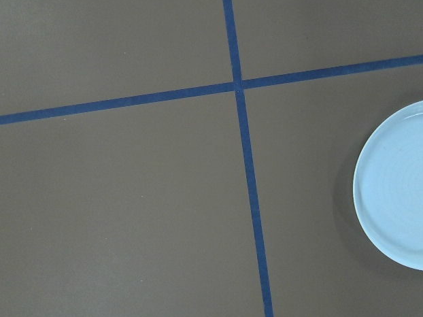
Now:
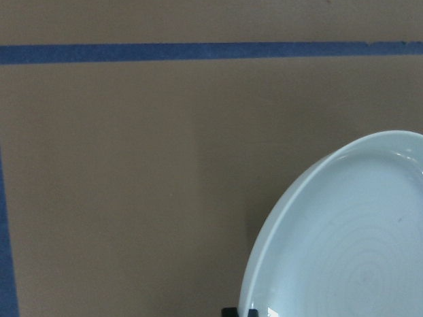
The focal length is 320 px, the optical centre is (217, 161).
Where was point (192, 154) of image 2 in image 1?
[357, 131]
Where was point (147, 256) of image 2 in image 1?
[331, 190]
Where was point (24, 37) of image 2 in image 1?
[267, 73]
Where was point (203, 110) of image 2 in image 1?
[364, 104]
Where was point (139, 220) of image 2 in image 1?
[326, 170]
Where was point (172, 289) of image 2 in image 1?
[345, 211]
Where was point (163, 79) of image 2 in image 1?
[340, 87]
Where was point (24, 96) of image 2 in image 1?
[268, 104]
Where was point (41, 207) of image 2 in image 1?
[276, 161]
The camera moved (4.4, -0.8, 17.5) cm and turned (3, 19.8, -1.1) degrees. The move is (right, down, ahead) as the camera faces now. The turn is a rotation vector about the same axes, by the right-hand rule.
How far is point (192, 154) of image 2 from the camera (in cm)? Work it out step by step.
In image 1: (357, 131)
Lens distortion: small
With the camera's turn undone = (357, 131) rotated by (-3, -19.8, 1.1) degrees = (239, 151)
Shift in x = 239 - 192 = 47 px
Pixels from centre = 239 - 217 = 22 px
Depth = (focal length * move right - pixels from centre * move ahead) / shift = (320 * 4.4 - 22 * 17.5) / 47 = (1408 - 385) / 47 = 1023 / 47 = 21.8 cm
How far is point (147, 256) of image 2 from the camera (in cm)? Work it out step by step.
In image 1: (331, 190)
Lens distortion: small
With the camera's turn undone = (331, 190) rotated by (-3, -19.8, 1.1) degrees = (216, 206)
Shift in x = 216 - 147 = 69 px
Pixels from centre = 216 - 217 = -1 px
Depth = (focal length * move right - pixels from centre * move ahead) / shift = (320 * 4.4 - (-1) * 17.5) / 69 = (1408 - (-17.5)) / 69 = 1425.5 / 69 = 20.7 cm
